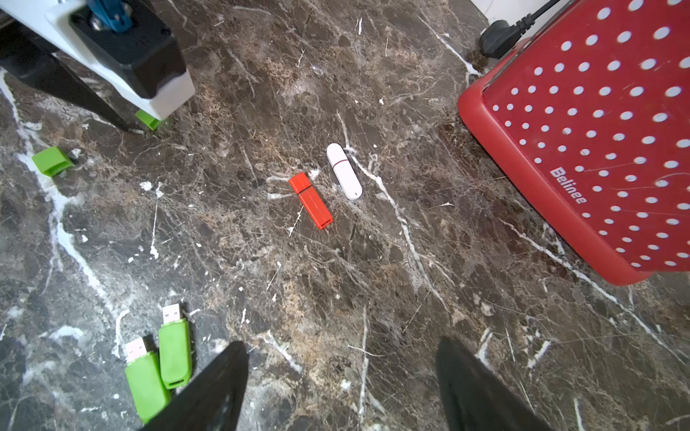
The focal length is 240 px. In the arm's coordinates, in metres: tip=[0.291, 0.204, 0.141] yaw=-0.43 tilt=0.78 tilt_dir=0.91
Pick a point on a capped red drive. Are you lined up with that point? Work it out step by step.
Capped red drive: at (310, 199)
Where the gripper would land if lowered vertically: (313, 318)
Gap right in the image ~ -0.008 m
Gap up in the image ~ 0.101 m
Image right, in the arm's axes = (cos(yaw), sin(yaw)) = (cos(-0.43), sin(-0.43)) = (0.909, -0.417)
Image up, in the arm's axes = (-sin(yaw), cos(yaw)) = (0.417, 0.909)
Move = gap right * image right + gap up * image up = -0.008 * (0.909, -0.417) + 0.101 * (0.417, 0.909) = (0.035, 0.095) m
Goal = tip + move = (0.291, 0.204) + (0.035, 0.095) = (0.326, 0.299) m
Distance to move = sqrt(0.035**2 + 0.095**2) = 0.101 m
Lined up (within 0.02 m)? 0.101 >= 0.02, so no
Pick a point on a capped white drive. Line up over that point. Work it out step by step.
Capped white drive: at (344, 172)
Where the gripper would land if lowered vertically: (313, 318)
Gap right in the image ~ 0.025 m
Gap up in the image ~ 0.130 m
Image right, in the arm's axes = (cos(yaw), sin(yaw)) = (cos(-0.43), sin(-0.43)) = (0.909, -0.417)
Image up, in the arm's axes = (-sin(yaw), cos(yaw)) = (0.417, 0.909)
Move = gap right * image right + gap up * image up = 0.025 * (0.909, -0.417) + 0.130 * (0.417, 0.909) = (0.077, 0.108) m
Goal = tip + move = (0.291, 0.204) + (0.077, 0.108) = (0.368, 0.312) m
Distance to move = sqrt(0.077**2 + 0.108**2) = 0.133 m
Lined up to begin with (within 0.02 m)? 0.133 >= 0.02, so no
